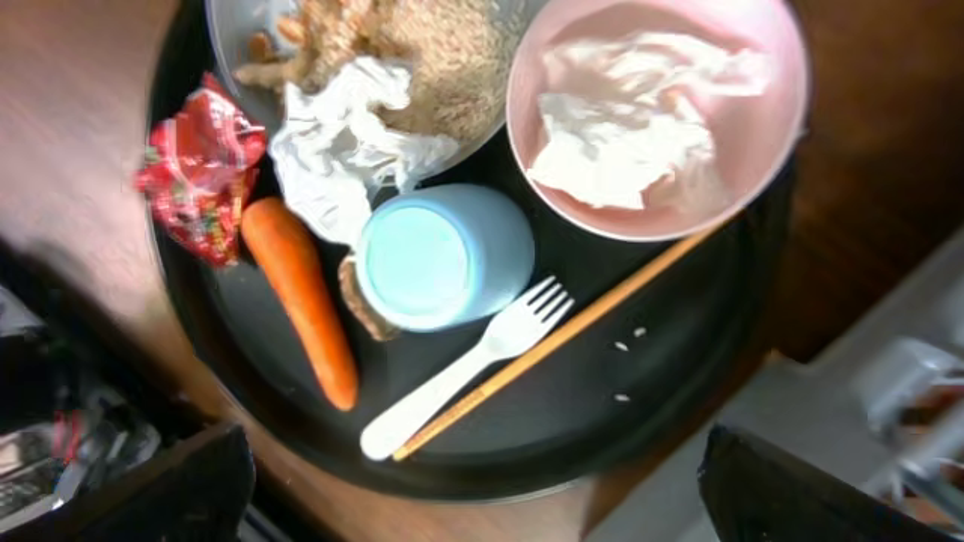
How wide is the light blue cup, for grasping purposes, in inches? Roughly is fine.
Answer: 2in
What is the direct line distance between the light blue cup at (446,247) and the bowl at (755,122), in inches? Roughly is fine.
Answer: 6in
